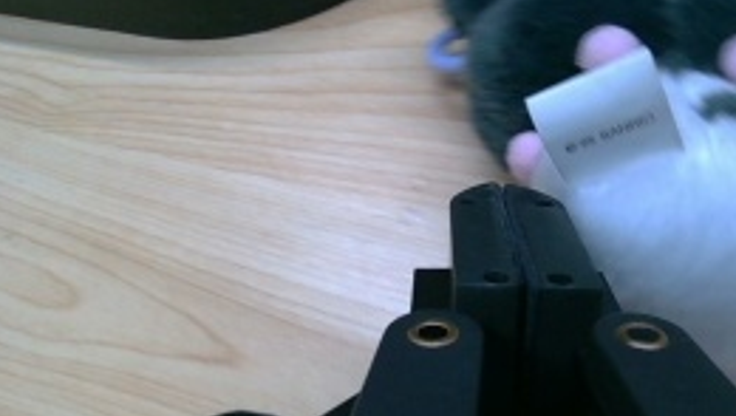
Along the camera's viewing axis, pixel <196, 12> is 20.9 cm out.
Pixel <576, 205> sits 8.9 cm from the camera.
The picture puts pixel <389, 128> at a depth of 17.4 cm.
